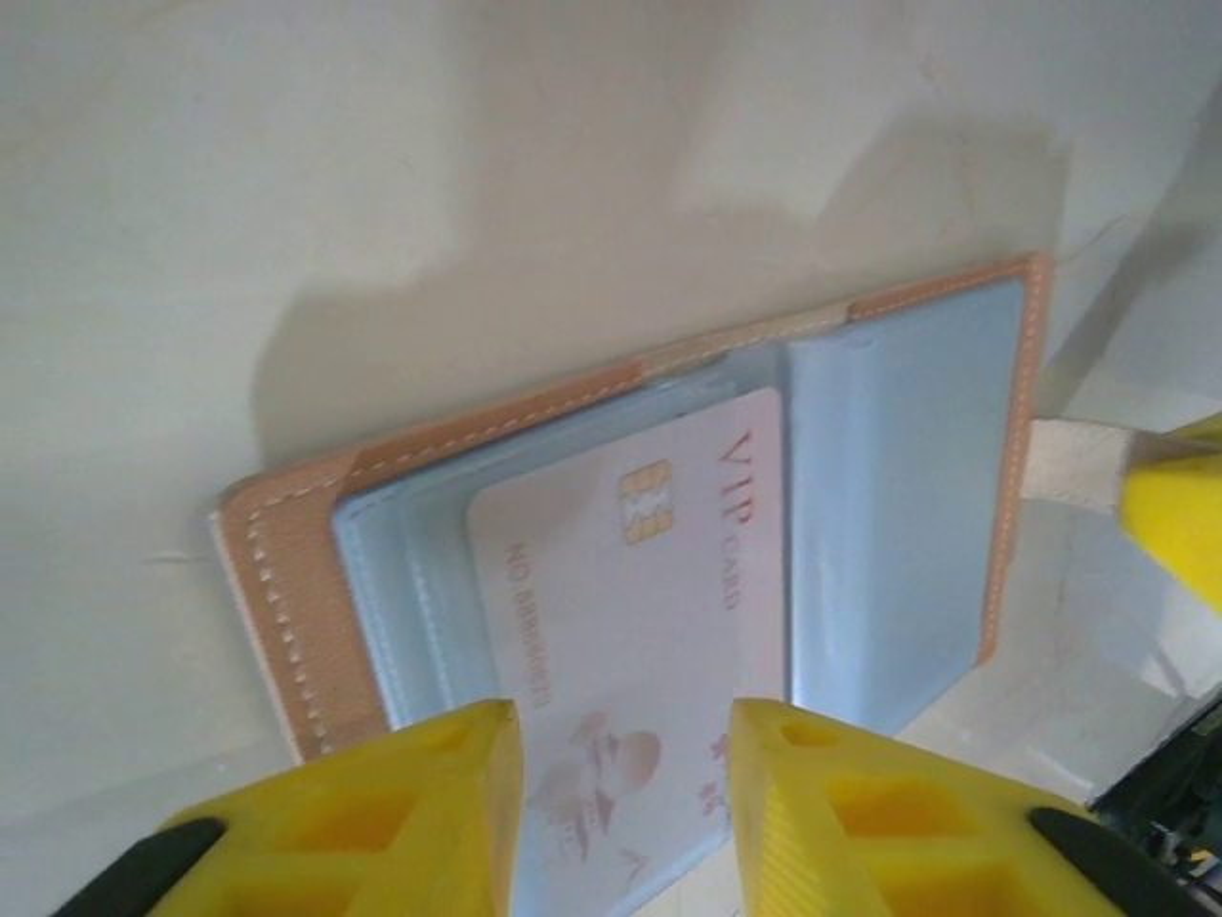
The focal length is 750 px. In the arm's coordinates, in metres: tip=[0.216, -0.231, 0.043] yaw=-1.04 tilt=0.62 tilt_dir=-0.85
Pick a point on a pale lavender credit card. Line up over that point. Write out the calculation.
Pale lavender credit card: pixel (631, 612)
Spot straight below the gripper: (550, 667)
Error right in the picture ≈ 0.013 m
Error up in the picture ≈ 0.005 m
Picture right, in the arm's axes = (cos(yaw), sin(yaw)) = (cos(-1.04), sin(-1.04)) = (0.506, -0.862)
Picture up, in the arm's axes = (-sin(yaw), cos(yaw)) = (0.862, 0.506)
Move = error right × picture right + error up × picture up = 0.013 × (0.506, -0.862) + 0.005 × (0.862, 0.506) = (0.011, -0.009) m
New position = tip + move = (0.216, -0.231) + (0.011, -0.009) = (0.227, -0.240) m
Distance to move = √(0.011² + (-0.009)²) = 0.014 m
Lined up already (within 0.02 m)? 0.014 < 0.02, so yes
